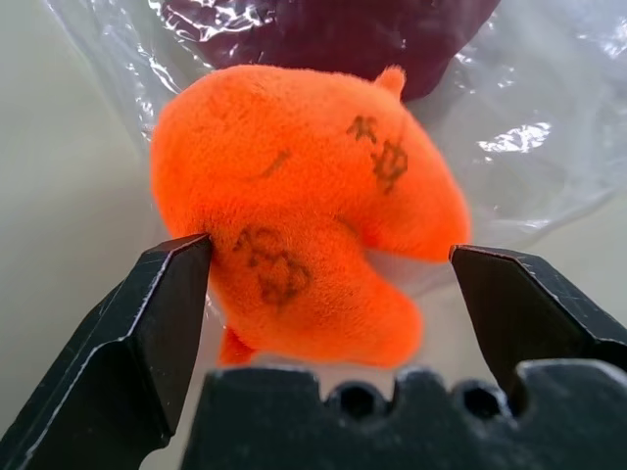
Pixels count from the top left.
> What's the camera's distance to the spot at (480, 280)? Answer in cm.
9.1
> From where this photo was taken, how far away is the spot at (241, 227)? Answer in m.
0.098
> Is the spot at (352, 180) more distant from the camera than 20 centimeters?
no
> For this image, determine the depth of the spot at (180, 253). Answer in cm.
8.1
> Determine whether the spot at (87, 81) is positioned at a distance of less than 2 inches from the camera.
no
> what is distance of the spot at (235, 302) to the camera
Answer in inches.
4.1
